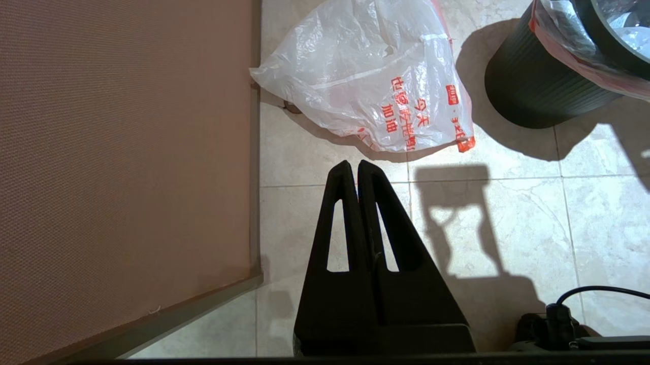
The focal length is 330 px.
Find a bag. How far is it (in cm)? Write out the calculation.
Pixel: (359, 66)
Edges: (252, 76), (457, 76)
Apparent span = 457 − 252 = 205 px
Actual span ≈ 37.7 cm
Distance = focal length × actual span ÷ apparent span = 330 × 37.7 ÷ 205 = 60.7 cm
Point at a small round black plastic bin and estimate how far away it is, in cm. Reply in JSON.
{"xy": [540, 94], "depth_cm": 56.2}
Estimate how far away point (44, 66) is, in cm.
23.3
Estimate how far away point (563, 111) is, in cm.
57.7
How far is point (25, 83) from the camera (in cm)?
22.0
